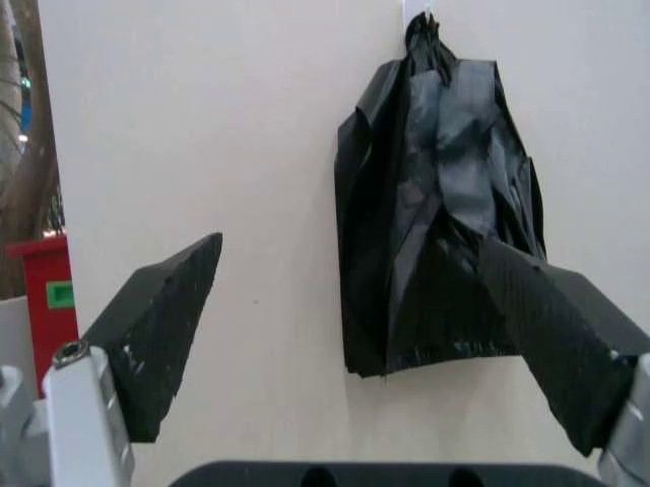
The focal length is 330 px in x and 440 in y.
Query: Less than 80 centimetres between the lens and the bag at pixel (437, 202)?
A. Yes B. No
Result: A. Yes
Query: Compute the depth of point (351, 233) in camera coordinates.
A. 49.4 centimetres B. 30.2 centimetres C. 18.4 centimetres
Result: A. 49.4 centimetres
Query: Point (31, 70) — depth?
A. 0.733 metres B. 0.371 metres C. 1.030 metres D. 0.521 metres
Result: A. 0.733 metres
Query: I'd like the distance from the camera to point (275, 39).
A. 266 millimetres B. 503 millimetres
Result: B. 503 millimetres
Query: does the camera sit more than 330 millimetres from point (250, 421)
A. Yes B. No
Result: A. Yes
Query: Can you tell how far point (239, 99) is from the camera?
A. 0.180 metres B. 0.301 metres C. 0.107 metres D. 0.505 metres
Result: D. 0.505 metres
